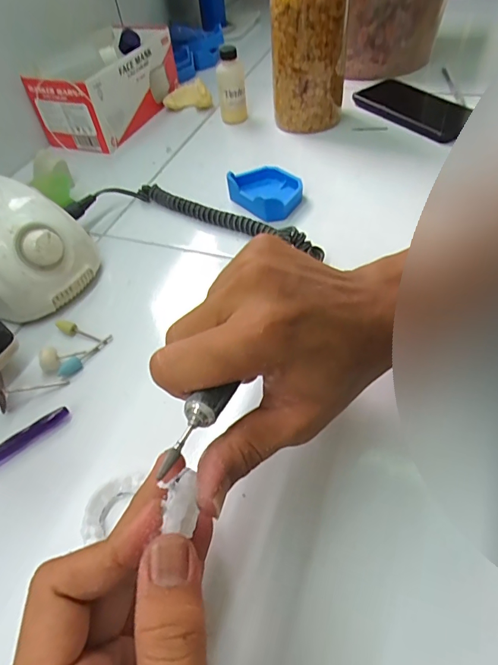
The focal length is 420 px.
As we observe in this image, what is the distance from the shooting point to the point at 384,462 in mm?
256

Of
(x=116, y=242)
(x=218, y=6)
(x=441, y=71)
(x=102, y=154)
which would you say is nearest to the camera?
(x=116, y=242)

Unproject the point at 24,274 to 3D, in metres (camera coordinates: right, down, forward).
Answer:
(-0.181, -0.047, 0.337)

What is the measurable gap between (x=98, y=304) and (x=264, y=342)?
240 millimetres

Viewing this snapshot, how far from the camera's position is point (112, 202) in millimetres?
459

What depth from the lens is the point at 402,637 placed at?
0.701 feet

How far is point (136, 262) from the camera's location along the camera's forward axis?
40.8cm

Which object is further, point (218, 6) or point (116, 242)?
point (218, 6)

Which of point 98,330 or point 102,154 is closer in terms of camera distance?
point 98,330

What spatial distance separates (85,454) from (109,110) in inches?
17.17

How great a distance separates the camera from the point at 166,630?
0.140m

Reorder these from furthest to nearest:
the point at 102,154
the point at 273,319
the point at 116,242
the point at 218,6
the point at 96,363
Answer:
the point at 218,6, the point at 102,154, the point at 116,242, the point at 96,363, the point at 273,319

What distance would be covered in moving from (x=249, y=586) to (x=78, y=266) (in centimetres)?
28.3

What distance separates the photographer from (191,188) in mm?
634

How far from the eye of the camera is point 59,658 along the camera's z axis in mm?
143

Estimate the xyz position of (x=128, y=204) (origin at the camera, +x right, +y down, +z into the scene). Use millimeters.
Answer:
(-135, -143, 470)

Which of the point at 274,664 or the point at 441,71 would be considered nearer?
the point at 274,664

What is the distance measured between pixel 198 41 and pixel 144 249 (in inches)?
19.39

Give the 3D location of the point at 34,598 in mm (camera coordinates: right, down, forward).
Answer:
(-77, 96, 151)

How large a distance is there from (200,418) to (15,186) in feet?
0.998

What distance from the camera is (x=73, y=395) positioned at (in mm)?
315

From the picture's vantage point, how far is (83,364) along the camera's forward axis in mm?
330

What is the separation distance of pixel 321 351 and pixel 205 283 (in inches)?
8.33
